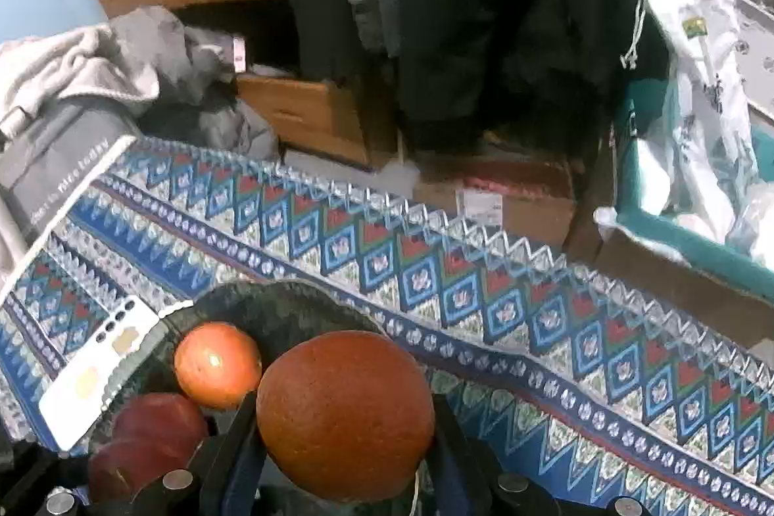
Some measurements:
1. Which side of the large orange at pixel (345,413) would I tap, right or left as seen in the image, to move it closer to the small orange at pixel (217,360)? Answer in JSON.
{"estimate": "right"}
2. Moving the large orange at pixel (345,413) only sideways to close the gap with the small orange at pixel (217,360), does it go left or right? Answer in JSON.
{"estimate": "left"}
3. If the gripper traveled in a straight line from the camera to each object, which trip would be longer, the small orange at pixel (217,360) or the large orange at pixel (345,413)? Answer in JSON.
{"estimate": "the small orange"}
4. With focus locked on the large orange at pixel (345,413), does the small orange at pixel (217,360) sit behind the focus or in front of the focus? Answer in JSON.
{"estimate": "behind the focus"}
